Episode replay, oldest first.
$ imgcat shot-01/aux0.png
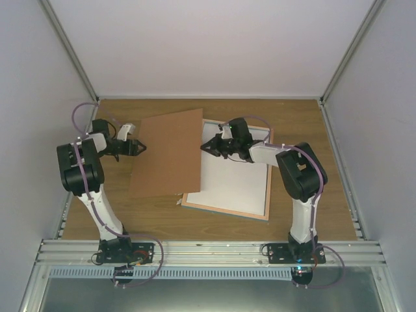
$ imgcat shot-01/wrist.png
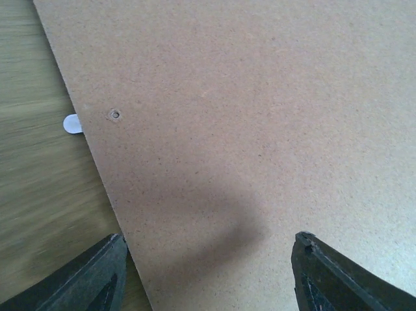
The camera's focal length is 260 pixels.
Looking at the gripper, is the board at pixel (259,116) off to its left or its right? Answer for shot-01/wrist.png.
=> right
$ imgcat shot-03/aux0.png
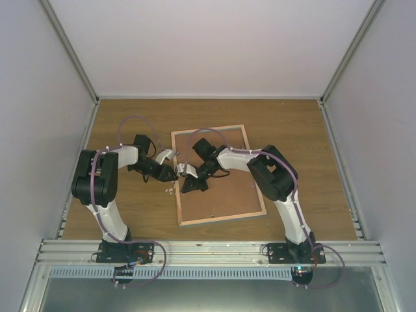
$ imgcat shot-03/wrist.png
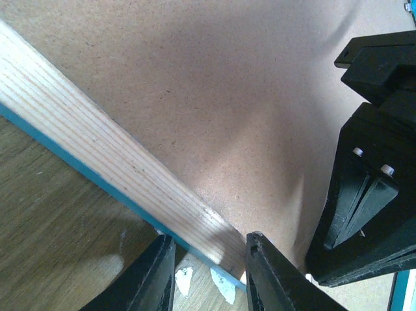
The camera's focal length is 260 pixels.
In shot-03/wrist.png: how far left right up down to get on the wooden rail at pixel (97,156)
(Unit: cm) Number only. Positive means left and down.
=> +3.3, -4.0
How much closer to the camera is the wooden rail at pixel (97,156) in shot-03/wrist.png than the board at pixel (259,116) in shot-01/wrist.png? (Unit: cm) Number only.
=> 6.1
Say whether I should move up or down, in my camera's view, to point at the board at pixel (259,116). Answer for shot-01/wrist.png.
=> up
